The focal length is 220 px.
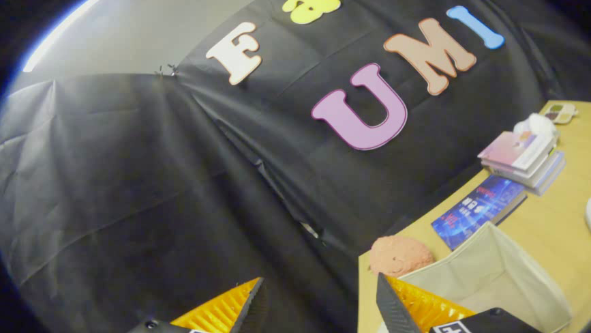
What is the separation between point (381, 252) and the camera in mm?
521

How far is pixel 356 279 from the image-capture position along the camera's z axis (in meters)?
0.794

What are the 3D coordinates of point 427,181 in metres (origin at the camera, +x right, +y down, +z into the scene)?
(0.506, 0.052, 0.752)

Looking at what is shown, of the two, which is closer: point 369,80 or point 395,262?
point 395,262

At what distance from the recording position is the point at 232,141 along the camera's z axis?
92.3 centimetres

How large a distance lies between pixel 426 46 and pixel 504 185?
66.2cm

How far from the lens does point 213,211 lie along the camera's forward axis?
2.124 feet

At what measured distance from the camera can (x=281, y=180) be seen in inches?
35.77

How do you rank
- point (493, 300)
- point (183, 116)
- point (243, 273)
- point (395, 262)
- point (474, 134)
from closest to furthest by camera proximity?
point (493, 300), point (395, 262), point (243, 273), point (474, 134), point (183, 116)

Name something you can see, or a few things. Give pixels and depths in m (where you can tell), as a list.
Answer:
- wooden table [568, 227]
- box [493, 281]: 0.226 m

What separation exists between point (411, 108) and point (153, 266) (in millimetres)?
997

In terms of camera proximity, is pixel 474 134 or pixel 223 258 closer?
pixel 223 258

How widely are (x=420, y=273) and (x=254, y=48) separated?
3.426ft

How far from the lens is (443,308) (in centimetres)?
7.0

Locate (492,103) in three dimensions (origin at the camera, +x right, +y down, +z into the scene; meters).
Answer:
(0.778, -0.340, 0.612)

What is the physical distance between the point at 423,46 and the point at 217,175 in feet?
3.192

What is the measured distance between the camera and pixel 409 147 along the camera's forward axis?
0.754 metres

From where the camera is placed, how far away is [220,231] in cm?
61.6
